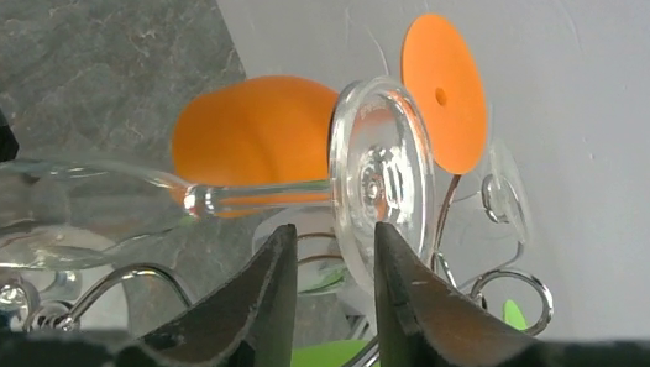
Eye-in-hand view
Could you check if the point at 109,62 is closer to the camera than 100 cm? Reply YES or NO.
YES
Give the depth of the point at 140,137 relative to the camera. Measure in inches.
20.4 in
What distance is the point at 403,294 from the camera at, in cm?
9.2 cm
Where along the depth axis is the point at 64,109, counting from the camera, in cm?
45.5 cm
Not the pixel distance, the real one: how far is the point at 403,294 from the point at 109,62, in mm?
477 mm
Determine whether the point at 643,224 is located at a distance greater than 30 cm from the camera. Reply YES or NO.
YES
